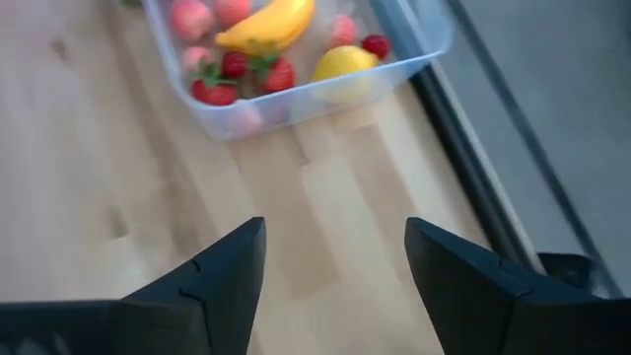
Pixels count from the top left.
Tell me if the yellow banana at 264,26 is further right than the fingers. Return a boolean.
false
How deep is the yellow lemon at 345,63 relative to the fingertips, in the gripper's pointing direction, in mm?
173 mm
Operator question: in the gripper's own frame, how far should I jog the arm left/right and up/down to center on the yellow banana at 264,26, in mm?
52 mm left; 79 mm up
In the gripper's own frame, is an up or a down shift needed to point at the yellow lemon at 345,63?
up
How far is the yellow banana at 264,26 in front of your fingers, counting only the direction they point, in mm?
184 mm
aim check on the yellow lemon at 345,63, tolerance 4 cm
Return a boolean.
false
